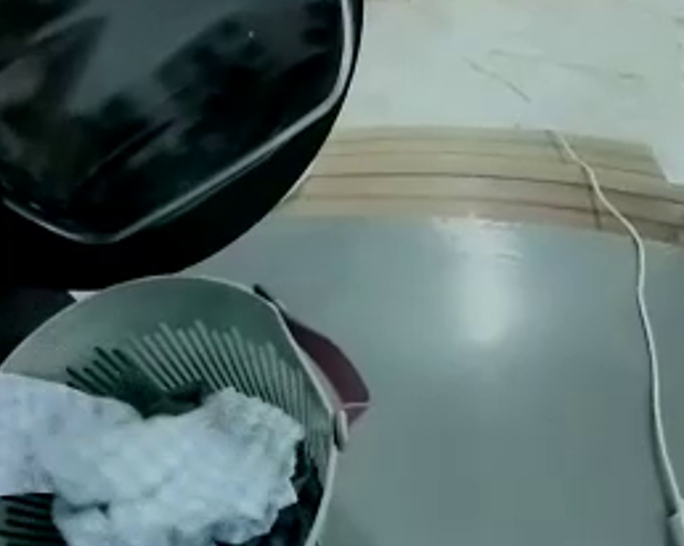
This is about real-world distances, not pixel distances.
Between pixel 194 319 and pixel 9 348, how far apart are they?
0.690 feet

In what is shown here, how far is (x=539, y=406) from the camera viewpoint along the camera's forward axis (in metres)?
0.519

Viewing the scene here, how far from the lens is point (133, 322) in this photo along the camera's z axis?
0.358 meters

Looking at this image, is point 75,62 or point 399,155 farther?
point 399,155

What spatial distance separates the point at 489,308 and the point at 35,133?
0.603m

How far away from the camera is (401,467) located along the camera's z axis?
47.3cm

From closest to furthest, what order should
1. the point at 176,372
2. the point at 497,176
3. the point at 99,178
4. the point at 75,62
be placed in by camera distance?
the point at 75,62 < the point at 99,178 < the point at 176,372 < the point at 497,176

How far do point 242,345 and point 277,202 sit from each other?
192 millimetres

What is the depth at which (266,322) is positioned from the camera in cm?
31.7

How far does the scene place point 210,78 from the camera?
1.050 ft

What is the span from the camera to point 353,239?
29.96 inches

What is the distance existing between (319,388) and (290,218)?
1.918ft

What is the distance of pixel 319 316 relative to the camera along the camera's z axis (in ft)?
2.114

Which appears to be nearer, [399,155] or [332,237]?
[332,237]

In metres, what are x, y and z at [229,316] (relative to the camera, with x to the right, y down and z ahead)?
(-0.097, 0.036, 0.344)

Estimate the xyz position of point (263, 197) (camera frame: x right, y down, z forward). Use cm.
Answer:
(-8.5, -8.8, 46.7)

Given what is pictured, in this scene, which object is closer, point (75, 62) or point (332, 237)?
point (75, 62)

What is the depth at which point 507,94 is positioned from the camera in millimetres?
1686

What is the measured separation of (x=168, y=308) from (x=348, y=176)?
2.665ft

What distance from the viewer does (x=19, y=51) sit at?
205mm

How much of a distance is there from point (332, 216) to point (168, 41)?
1.806 ft

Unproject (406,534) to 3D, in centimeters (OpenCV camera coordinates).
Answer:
(9.5, 28.9, 41.7)

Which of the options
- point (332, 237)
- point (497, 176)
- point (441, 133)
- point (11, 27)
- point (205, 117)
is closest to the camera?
point (11, 27)
